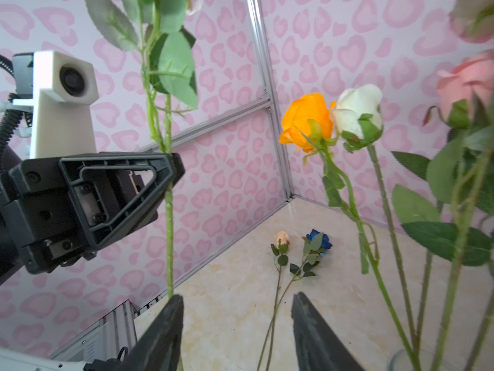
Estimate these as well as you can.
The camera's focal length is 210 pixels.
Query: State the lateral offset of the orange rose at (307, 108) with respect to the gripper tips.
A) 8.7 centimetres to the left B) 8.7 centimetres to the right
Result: B
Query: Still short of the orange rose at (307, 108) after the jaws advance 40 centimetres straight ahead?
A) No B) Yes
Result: A
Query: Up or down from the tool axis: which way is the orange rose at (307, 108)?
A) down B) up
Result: B
